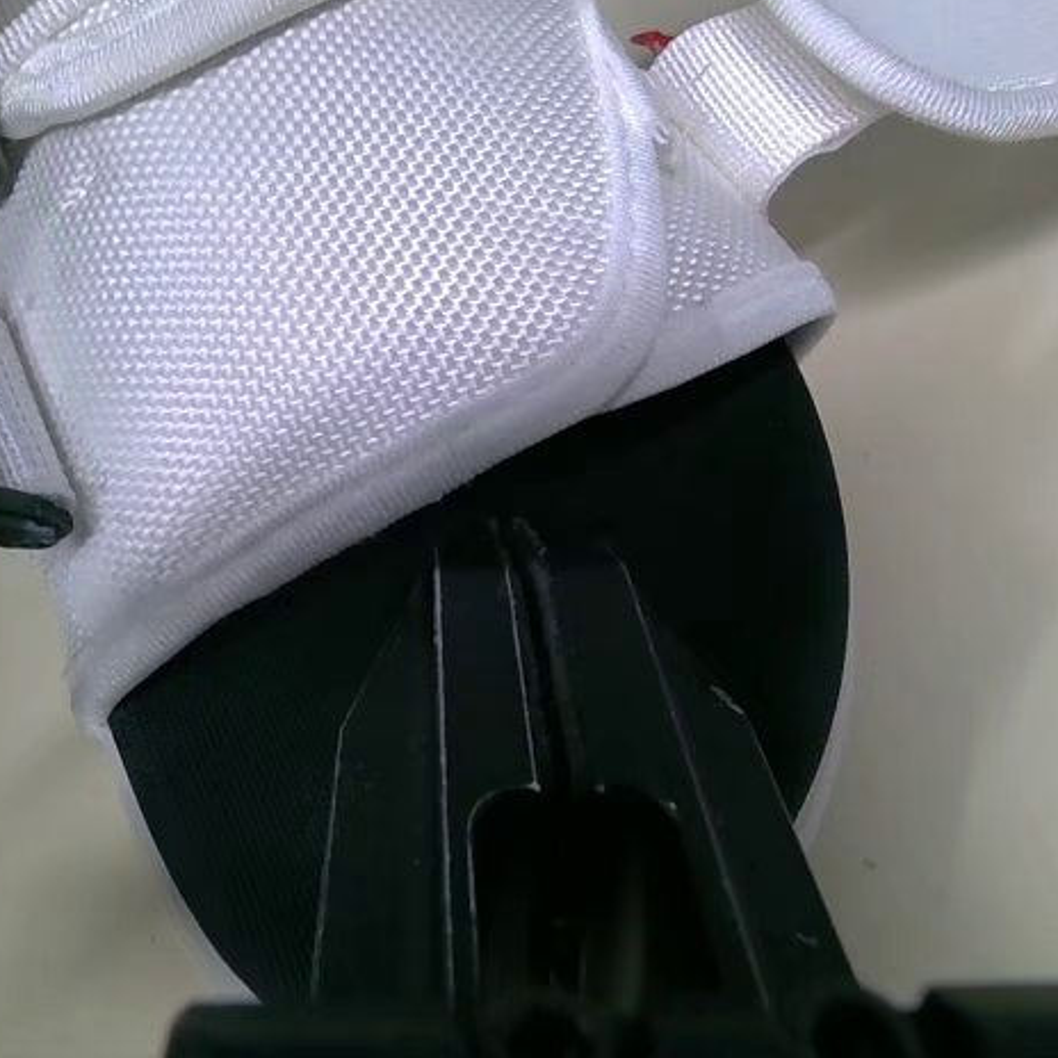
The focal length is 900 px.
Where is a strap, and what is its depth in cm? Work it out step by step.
Location: (751, 99)
Edges: (697, 26), (814, 153)
Span in the image = sqrt((814 - 697)**2 + (153 - 26)**2) = 173 px
Physical span ~ 2.3 cm
Distance from the camera = focal length * physical span / span in the image = 900 * 2.3 / 173 = 12.0 cm
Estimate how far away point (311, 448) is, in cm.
9.1
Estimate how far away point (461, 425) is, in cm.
8.9
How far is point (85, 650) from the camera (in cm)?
9.6
